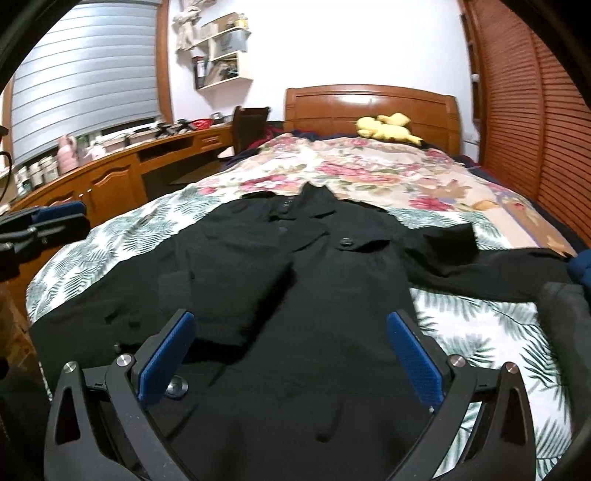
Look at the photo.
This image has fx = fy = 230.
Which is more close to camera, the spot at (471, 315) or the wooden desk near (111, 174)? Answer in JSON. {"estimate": "spot at (471, 315)"}
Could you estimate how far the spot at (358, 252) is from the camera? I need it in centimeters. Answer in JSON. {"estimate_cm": 32.2}
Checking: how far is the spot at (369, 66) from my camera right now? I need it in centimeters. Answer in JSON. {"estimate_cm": 126.3}
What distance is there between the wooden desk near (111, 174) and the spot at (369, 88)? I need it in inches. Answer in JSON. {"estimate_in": 70.5}
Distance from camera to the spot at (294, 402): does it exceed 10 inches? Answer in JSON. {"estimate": false}
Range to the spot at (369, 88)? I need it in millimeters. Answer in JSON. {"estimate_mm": 1327}
